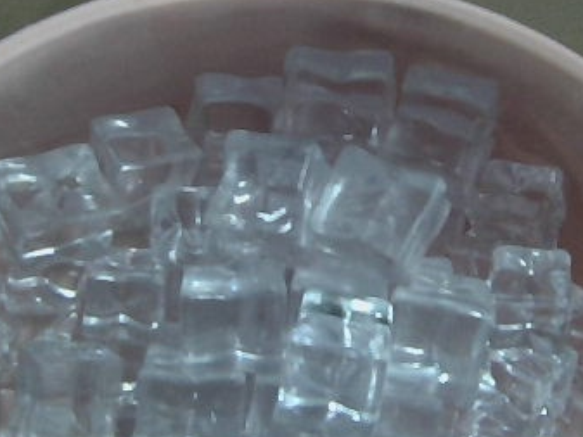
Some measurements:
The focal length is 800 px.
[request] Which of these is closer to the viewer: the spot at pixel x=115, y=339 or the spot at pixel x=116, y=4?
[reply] The spot at pixel x=116, y=4, by the look of it.
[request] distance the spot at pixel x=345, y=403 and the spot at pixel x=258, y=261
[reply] It comes to 3.8 cm.
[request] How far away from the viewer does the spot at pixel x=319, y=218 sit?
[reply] It's 17.6 cm away.
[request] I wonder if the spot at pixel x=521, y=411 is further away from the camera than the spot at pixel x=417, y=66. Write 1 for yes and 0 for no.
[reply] 1
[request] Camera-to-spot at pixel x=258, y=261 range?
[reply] It's about 18.1 cm away.
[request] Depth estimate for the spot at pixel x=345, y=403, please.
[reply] That's 18.6 cm.
